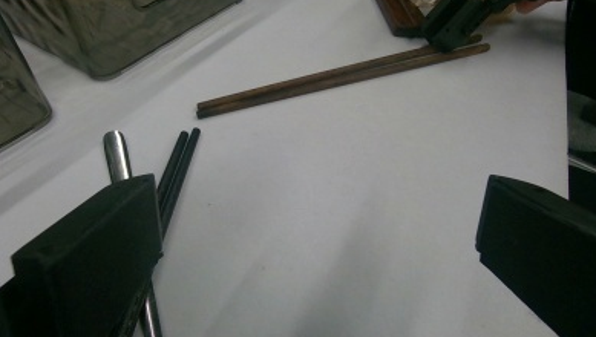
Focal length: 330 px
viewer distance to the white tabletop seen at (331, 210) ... 163 mm
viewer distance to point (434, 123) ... 215 mm
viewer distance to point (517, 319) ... 144 mm
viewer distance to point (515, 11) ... 337 mm
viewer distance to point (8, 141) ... 156 mm
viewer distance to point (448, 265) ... 154 mm
